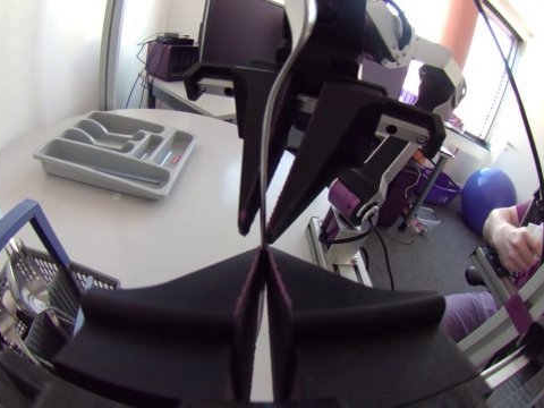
What distance is point (158, 159) from the camera at in mm? A rough figure will do. Answer: 549 mm.
What's the camera depth reading for point (96, 33) in mm? A rough figure will do. Answer: 754 mm.
How much distance separates the camera from point (149, 129) in mm? A rough figure will do. Answer: 638 mm.
If you measured from the camera, would point (159, 73) or point (137, 282) be closer? Answer: Point (137, 282).
